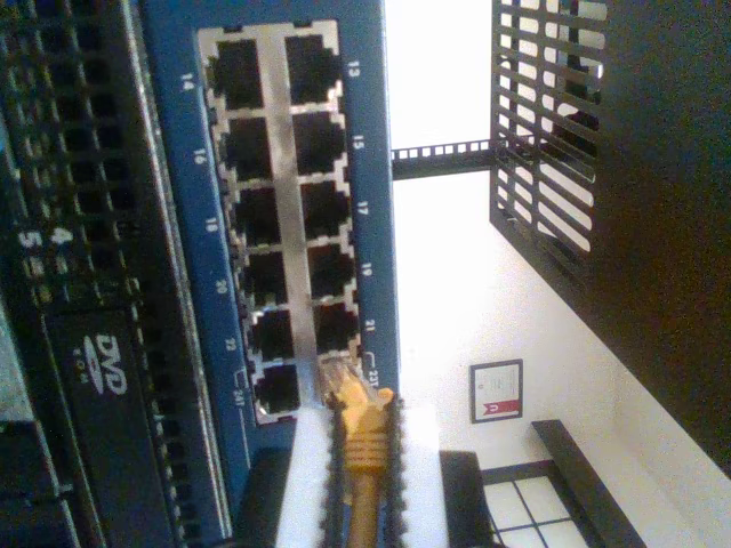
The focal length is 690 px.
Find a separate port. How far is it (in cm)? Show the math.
Position in the image: (326, 206)
Opposite edges: (323, 183), (329, 235)
Apparent size = sqrt((329 - 323)**2 + (235 - 183)**2) = 52 px
Physical size ~ 1.1 cm
Distance = focal length * physical size / apparent size = 690 * 1.1 / 52 = 14.6 cm
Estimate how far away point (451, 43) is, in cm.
264.4
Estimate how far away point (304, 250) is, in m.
0.149
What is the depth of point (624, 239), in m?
0.375
